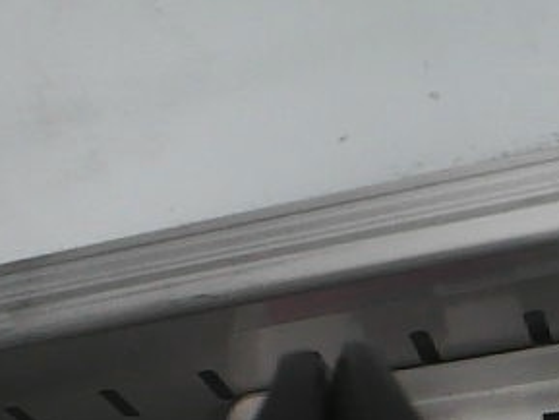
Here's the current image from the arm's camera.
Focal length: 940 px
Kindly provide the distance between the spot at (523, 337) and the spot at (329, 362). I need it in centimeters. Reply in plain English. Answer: 7.0 cm
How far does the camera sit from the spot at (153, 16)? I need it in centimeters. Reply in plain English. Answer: It's 21.9 cm away.
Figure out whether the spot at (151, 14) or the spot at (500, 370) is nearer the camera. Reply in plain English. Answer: The spot at (151, 14), by the look of it.
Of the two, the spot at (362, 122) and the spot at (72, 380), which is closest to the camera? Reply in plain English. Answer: The spot at (362, 122) is nearer the lens.
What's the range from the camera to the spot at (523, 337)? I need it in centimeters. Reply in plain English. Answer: Its depth is about 33.9 cm.
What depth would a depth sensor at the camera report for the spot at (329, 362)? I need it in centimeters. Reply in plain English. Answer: 33.5 cm.
